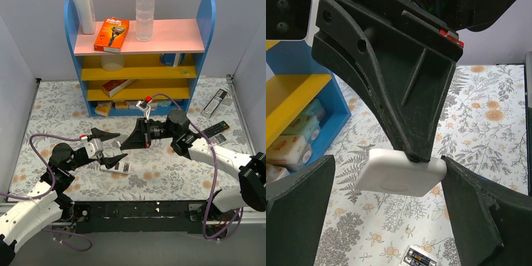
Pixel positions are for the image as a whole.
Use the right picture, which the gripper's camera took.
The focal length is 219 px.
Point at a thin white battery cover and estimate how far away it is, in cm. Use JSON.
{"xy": [402, 172], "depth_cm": 11.9}
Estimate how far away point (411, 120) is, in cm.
12.5
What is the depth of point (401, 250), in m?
0.347
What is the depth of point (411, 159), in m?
0.116
